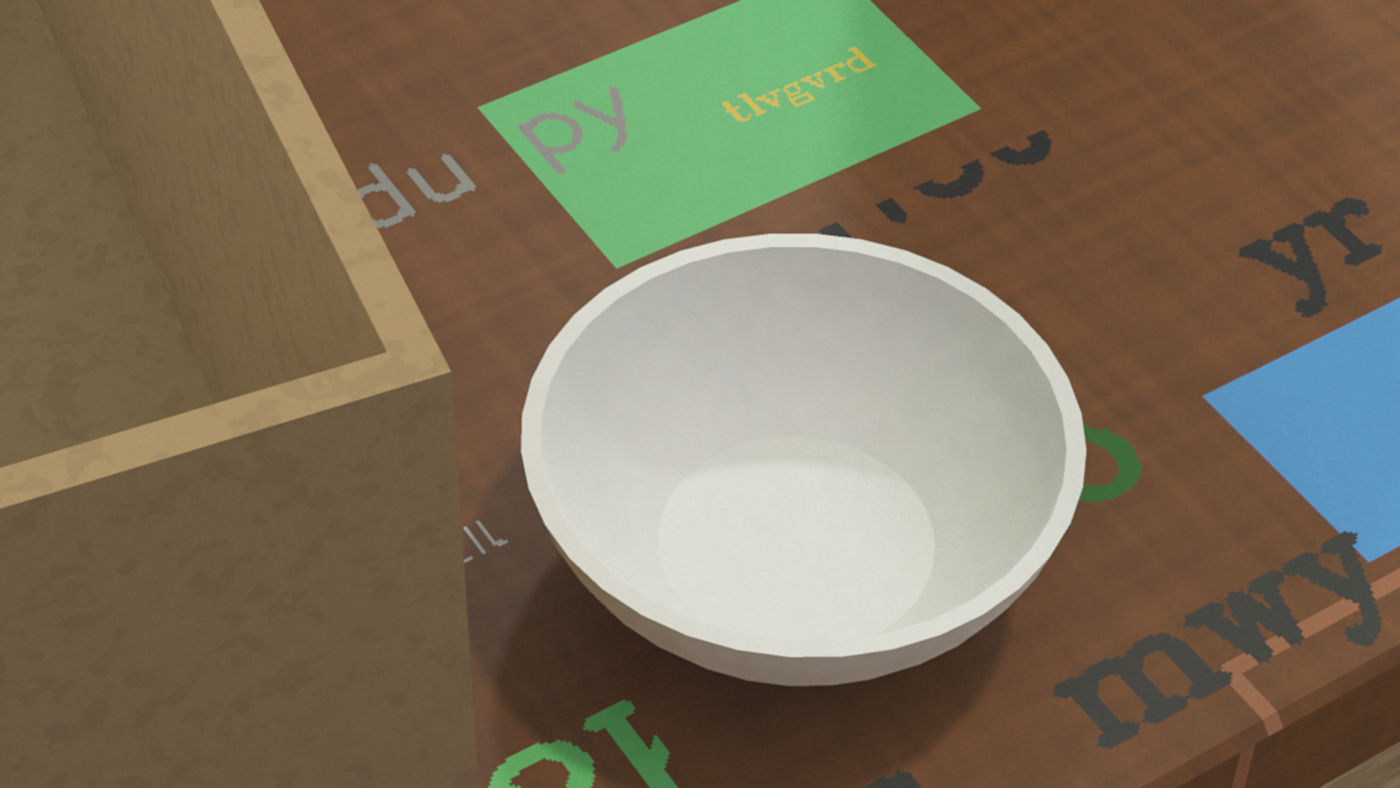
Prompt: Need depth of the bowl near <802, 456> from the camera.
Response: 49.4 centimetres

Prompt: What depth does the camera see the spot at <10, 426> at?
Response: 49.7 centimetres

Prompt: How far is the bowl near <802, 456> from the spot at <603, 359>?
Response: 3.8 centimetres

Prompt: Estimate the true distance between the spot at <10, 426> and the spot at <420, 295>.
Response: 7.4 centimetres

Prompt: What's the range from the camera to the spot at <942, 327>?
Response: 48.9 centimetres

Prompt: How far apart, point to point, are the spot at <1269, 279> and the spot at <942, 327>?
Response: 7.4 centimetres

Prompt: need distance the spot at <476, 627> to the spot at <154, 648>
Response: 11.7 centimetres

